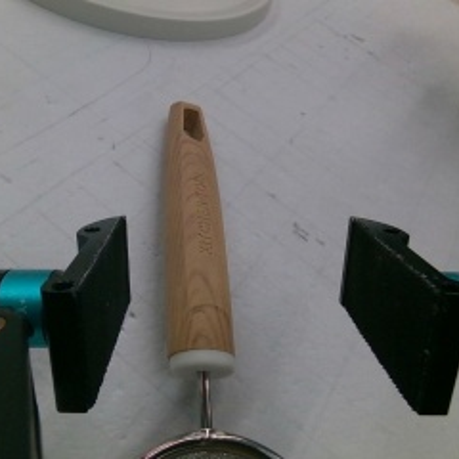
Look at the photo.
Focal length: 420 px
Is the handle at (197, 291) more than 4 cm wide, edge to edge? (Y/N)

N

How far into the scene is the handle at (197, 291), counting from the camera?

roughly 13.3 cm

